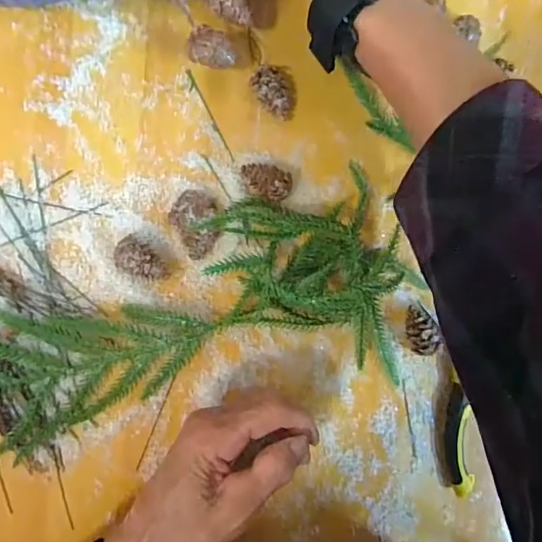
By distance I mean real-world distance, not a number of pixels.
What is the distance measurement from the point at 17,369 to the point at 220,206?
166mm

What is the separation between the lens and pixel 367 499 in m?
0.361

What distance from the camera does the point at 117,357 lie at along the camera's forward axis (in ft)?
1.061

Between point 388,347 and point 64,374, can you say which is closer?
point 64,374

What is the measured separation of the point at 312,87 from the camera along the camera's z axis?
349 millimetres

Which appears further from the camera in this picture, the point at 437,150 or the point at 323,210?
the point at 323,210

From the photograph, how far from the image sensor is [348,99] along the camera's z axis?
354 millimetres

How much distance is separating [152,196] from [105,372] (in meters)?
0.121

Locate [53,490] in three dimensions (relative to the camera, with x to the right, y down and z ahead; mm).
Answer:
(-144, 145, 325)

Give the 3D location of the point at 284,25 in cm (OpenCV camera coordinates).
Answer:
(0.9, -17.2, 34.5)

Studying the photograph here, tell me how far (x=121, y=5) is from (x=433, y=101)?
21.9 centimetres

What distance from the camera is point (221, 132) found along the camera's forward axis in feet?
1.110

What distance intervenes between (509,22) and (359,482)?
36.4cm

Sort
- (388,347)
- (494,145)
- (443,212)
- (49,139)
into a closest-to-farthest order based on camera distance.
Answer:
1. (494,145)
2. (443,212)
3. (49,139)
4. (388,347)

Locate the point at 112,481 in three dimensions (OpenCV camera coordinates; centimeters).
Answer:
(-10.7, 14.2, 33.1)

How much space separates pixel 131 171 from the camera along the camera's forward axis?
1.074 feet

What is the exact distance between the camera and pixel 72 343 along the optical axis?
319mm

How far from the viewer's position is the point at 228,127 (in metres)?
0.340

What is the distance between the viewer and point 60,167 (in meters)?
0.320

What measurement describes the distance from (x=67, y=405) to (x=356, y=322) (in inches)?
7.79

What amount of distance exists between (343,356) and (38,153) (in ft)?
0.810

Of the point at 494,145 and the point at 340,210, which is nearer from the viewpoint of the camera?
the point at 494,145

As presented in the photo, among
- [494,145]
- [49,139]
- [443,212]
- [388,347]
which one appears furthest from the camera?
[388,347]
